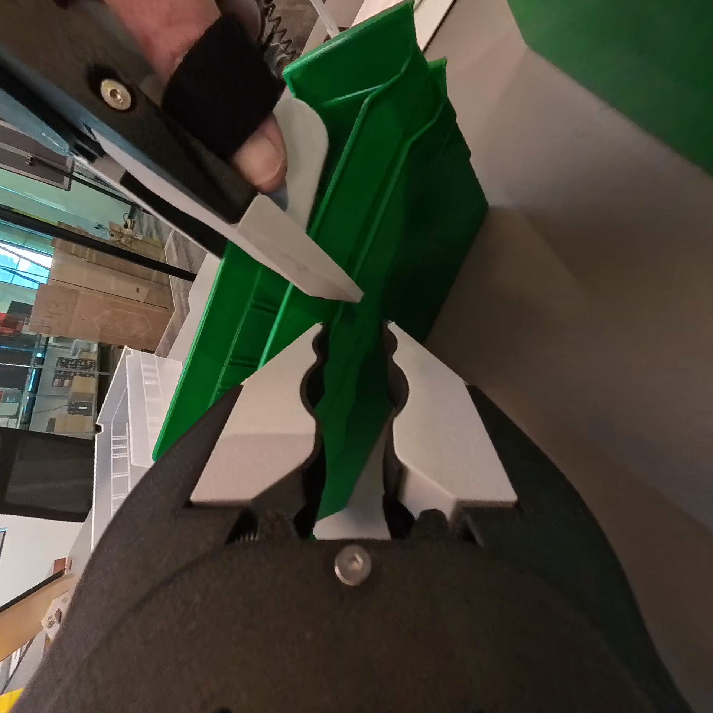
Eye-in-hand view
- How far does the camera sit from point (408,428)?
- I'd estimate 7.9 cm.
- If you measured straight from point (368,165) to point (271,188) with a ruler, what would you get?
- Best guess: 5.1 cm.
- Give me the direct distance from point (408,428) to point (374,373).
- About 12.0 cm apart.
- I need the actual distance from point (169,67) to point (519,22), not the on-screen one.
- Just about 24.4 cm.
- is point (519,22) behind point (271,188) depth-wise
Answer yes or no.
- yes
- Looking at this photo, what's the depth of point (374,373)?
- The depth is 19.9 cm.
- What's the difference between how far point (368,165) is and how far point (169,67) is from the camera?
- 5.1 cm, approximately.
